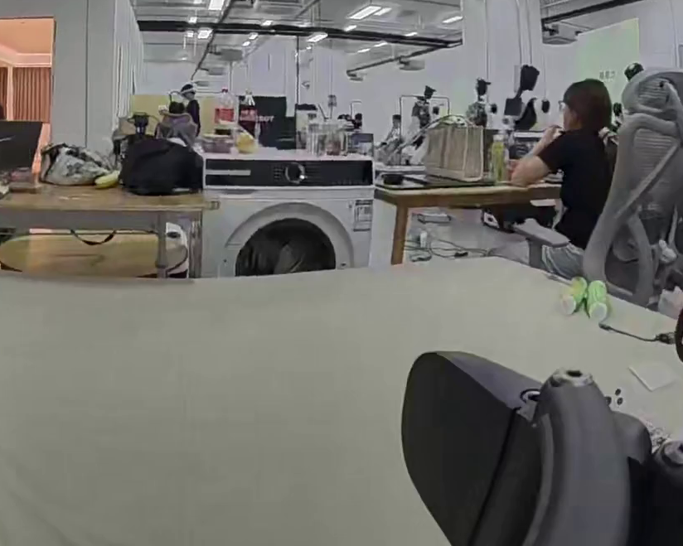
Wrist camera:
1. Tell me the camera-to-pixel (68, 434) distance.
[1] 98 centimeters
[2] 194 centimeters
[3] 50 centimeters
3
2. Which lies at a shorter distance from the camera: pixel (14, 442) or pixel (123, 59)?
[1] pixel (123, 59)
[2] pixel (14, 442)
2
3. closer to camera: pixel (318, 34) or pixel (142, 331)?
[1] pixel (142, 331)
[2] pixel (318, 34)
1
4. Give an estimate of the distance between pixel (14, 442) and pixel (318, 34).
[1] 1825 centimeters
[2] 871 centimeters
2
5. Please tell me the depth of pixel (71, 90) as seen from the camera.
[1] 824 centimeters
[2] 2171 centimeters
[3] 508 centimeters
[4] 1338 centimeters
3
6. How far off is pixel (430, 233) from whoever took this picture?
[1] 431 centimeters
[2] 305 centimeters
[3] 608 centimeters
1
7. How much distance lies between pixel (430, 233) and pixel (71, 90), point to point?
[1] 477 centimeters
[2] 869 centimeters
1
